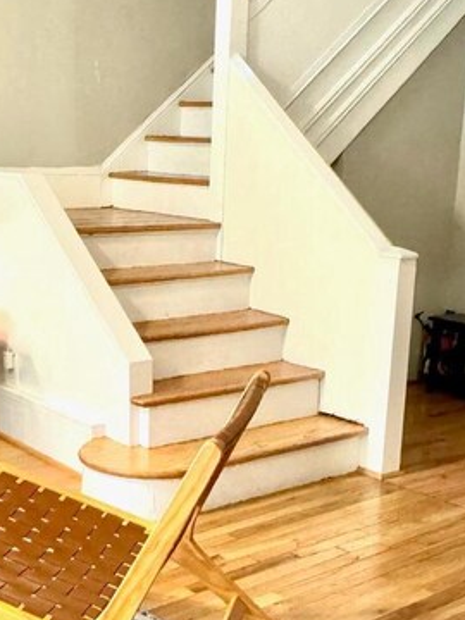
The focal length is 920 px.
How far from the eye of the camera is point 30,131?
456cm

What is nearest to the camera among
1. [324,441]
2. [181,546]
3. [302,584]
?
[181,546]

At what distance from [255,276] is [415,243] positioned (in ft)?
5.04

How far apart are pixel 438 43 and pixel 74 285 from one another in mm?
2730

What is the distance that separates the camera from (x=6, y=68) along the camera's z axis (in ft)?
14.6

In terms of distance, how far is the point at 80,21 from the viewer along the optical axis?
15.3ft

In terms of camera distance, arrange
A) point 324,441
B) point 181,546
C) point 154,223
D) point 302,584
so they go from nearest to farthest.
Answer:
point 181,546 → point 302,584 → point 324,441 → point 154,223

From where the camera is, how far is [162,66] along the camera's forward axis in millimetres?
5022

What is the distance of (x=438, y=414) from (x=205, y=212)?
5.18ft

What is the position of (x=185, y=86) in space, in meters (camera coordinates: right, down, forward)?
(-0.27, -1.21, 5.11)

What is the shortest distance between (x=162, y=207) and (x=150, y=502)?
6.16ft

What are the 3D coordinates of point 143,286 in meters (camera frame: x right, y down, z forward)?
(-0.38, -0.09, 3.84)

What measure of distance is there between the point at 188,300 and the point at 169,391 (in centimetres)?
70

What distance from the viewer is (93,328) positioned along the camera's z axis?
133 inches

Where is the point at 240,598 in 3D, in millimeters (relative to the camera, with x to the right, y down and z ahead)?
(19, 734, 2287)

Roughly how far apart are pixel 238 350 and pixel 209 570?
170 cm

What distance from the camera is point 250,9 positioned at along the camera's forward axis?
434 cm

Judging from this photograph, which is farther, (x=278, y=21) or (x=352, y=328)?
(x=278, y=21)

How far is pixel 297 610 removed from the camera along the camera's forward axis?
2528 millimetres

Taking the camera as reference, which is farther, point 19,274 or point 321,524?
point 19,274

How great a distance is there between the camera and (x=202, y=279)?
159 inches

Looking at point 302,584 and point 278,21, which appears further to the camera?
point 278,21

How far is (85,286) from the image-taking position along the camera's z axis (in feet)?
11.2
